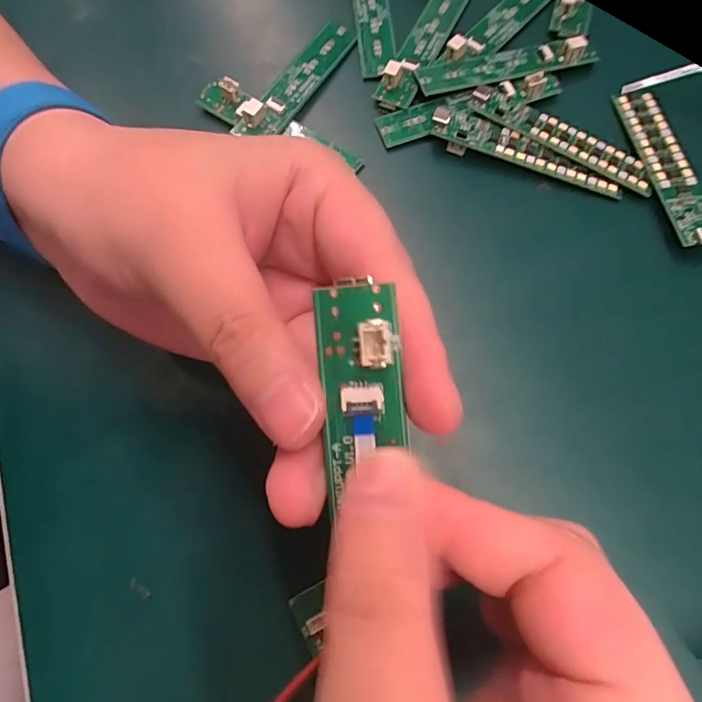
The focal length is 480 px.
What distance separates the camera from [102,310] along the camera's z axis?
147 millimetres

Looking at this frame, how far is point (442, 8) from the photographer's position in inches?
9.05

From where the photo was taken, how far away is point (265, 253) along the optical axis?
4.84 inches

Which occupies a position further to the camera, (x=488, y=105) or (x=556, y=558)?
(x=488, y=105)

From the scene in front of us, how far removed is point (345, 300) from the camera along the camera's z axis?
97 millimetres

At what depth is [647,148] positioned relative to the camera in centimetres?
20.0

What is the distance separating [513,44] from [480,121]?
52 millimetres

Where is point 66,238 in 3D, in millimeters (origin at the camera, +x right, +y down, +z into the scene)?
(-72, -28, 120)

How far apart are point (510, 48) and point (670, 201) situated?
0.333ft

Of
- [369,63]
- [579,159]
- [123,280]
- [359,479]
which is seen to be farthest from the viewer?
[369,63]

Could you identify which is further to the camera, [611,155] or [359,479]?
[611,155]

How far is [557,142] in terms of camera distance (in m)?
0.199

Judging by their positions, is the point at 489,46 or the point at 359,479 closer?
the point at 359,479

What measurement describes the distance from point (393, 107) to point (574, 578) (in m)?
0.198

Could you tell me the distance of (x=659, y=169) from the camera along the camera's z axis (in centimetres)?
19.4

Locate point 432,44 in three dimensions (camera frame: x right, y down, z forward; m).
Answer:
(0.038, -0.141, 0.220)

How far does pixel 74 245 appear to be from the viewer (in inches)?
4.68

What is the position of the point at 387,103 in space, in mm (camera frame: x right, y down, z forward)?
(17, -111, 214)

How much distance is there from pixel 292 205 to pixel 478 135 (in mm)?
123

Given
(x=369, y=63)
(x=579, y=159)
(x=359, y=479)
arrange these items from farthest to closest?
(x=369, y=63)
(x=579, y=159)
(x=359, y=479)

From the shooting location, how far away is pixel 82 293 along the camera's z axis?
5.69 inches

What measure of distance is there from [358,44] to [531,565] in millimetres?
229

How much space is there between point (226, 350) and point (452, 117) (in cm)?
15.8
